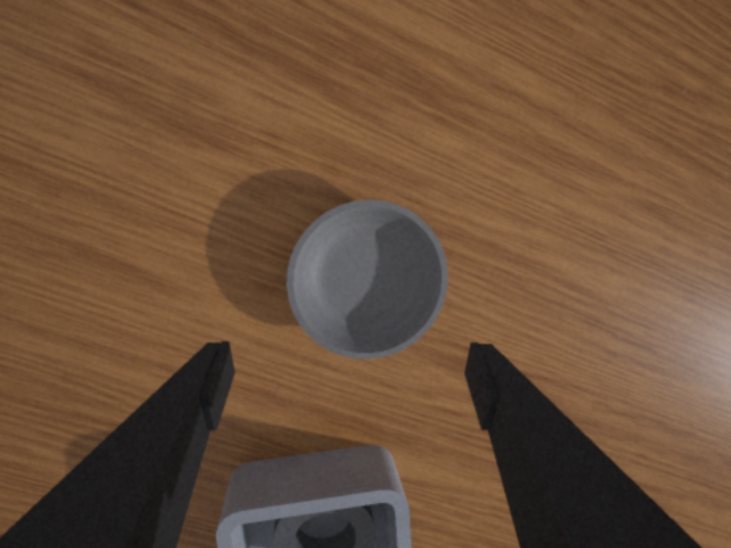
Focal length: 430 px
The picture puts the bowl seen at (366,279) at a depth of 217 mm.
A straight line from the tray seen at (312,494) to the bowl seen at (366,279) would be 106 mm long.
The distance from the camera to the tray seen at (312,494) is 204 mm.
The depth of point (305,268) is 205 mm.
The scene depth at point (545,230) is 229 mm.
